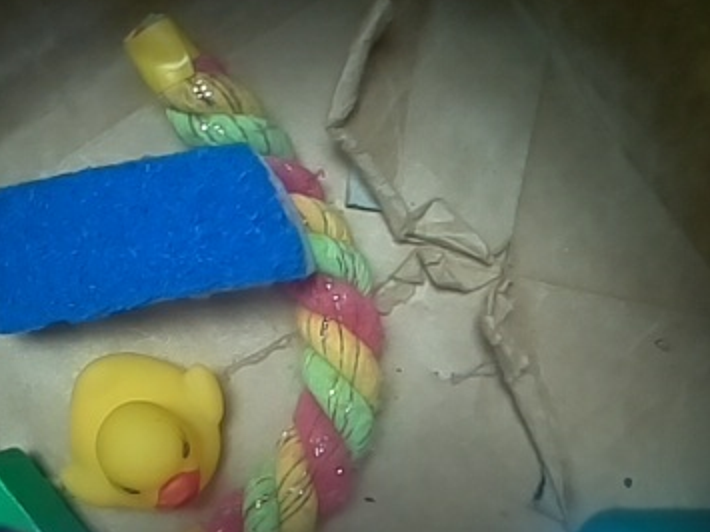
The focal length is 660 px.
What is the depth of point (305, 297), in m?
0.139
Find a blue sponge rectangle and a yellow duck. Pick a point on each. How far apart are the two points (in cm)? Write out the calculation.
Blue sponge rectangle: pixel (91, 245), depth ~ 12.4 cm
Yellow duck: pixel (143, 415), depth ~ 12.6 cm
Difference in the image plane ~ 3.3 cm
Depth difference = 12.6 - 12.4 = 0.2 cm
Distance = sqrt(difference in the image plane**2 + depth difference**2) = sqrt(3.3**2 + 0.2**2) = 3.3 cm
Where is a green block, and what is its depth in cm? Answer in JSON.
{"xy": [5, 491], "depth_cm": 12.7}
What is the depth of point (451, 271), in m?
0.148
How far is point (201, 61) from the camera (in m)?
0.130
